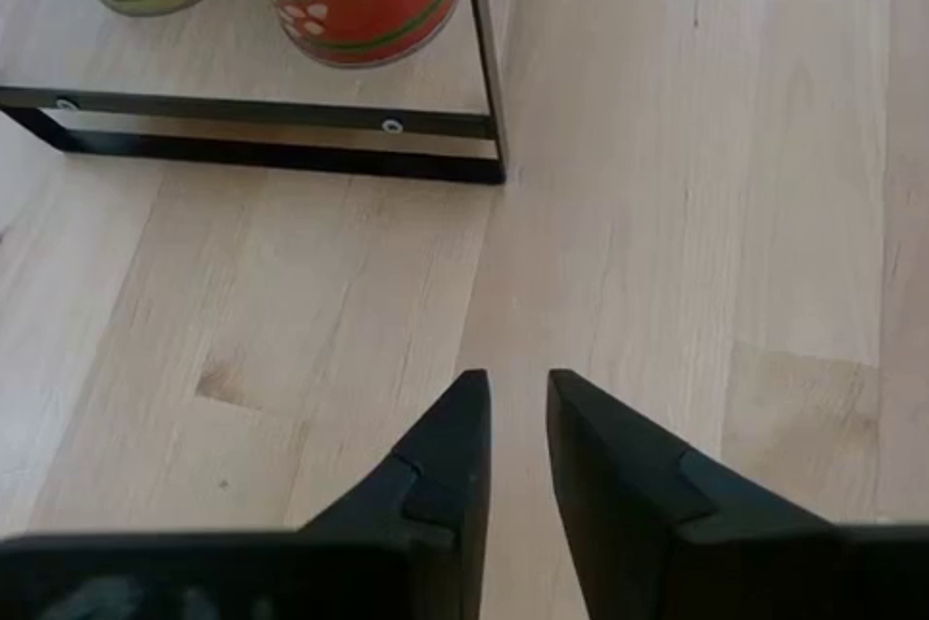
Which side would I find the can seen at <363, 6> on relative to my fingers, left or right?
Left.
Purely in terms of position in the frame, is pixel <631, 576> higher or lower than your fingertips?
Lower.
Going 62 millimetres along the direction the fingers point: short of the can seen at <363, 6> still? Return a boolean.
True
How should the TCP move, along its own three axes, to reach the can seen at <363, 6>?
Left by 42 millimetres; up by 73 millimetres; forward by 113 millimetres.
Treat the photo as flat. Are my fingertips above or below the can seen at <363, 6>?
Below.
